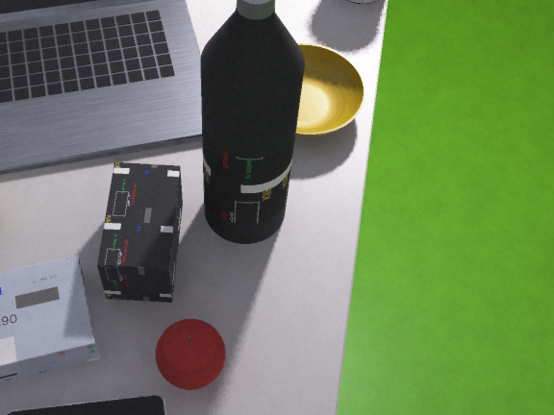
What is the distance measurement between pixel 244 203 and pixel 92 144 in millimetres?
217

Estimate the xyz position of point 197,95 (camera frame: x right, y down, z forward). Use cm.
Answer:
(-9.3, -13.1, 93.4)

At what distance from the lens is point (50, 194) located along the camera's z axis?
86.2cm

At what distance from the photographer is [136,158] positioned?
0.895 m

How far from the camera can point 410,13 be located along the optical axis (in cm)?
235.5

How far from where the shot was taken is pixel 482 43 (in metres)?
2.307

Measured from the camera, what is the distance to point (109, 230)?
760 millimetres

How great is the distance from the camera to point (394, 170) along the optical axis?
6.723 ft

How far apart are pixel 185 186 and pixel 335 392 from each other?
10.94 inches

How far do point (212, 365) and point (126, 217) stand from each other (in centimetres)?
16.6

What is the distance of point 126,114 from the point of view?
0.912 metres

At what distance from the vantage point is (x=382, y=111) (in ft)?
7.055

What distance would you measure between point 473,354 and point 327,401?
1113 mm

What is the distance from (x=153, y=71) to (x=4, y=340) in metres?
0.375

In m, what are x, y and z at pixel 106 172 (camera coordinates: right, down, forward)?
(-0.190, -0.039, 0.882)

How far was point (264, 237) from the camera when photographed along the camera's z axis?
0.844 m

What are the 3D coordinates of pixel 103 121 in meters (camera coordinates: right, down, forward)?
(-0.198, -0.098, 0.905)

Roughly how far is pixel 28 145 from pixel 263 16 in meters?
0.387
